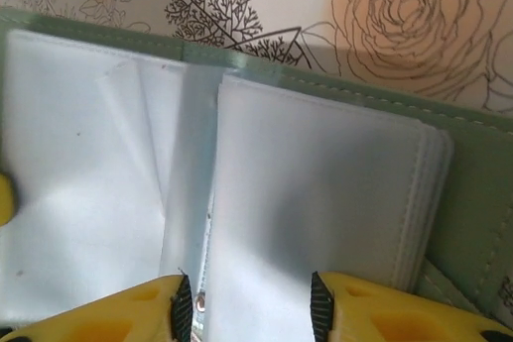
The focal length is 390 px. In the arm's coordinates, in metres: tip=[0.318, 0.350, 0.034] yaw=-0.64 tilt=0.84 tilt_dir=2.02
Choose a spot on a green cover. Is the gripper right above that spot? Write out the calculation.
Green cover: at (493, 193)
Where the gripper would land: (287, 274)
Offset right in the picture: about 0.045 m
Offset up in the picture: about 0.026 m
Picture right, in the arm's axes = (cos(yaw), sin(yaw)) = (cos(-0.64), sin(-0.64)) = (0.802, -0.597)
Picture up, in the arm's axes = (-sin(yaw), cos(yaw)) = (0.597, 0.802)
Move = offset right * picture right + offset up * picture up = 0.045 * (0.802, -0.597) + 0.026 * (0.597, 0.802) = (0.052, -0.006) m
Target = tip + move = (0.318, 0.350) + (0.052, -0.006) = (0.370, 0.344) m
Length of the move = sqrt(0.052^2 + (-0.006)^2) = 0.052 m
Lined up (within 0.02 m)? 0.052 >= 0.02, so no
